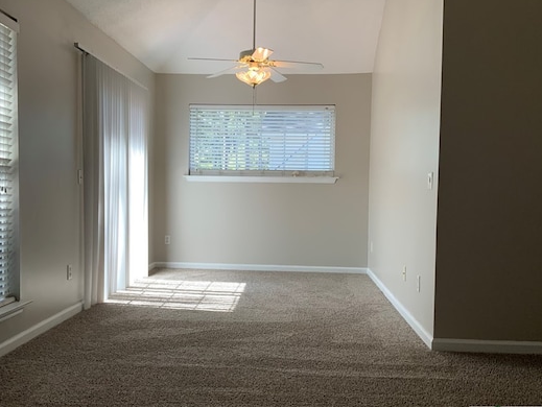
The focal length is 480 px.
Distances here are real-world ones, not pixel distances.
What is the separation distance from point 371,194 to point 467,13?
9.97ft

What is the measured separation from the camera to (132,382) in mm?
2613

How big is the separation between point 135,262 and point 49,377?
2664 mm

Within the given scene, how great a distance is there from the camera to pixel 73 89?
3.92m

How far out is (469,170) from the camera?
3.25 meters

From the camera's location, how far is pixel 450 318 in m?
3.30

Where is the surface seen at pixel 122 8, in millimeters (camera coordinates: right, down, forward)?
(-1345, -1765, 4301)

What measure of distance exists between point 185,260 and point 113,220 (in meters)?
1.85

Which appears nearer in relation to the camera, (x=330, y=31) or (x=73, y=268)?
(x=73, y=268)

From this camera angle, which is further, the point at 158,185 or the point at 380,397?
the point at 158,185

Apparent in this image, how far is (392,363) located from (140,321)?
77.1 inches

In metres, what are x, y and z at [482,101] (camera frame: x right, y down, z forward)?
(1.39, -0.67, 3.23)

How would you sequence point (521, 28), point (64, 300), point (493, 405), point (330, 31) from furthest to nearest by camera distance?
point (330, 31) → point (64, 300) → point (521, 28) → point (493, 405)

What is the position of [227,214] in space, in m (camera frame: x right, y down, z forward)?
(-0.58, 0.14, 6.26)

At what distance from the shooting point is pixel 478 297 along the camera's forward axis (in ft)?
10.8

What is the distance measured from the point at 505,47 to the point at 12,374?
3.66m

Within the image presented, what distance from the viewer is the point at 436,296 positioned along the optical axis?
10.8ft

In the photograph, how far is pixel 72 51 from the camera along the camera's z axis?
3.89 metres

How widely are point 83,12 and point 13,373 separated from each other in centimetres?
292

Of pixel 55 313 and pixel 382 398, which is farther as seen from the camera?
pixel 55 313

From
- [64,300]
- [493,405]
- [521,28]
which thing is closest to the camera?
[493,405]

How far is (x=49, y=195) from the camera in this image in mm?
3541

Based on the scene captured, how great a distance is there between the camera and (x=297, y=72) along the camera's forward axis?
6.18 metres
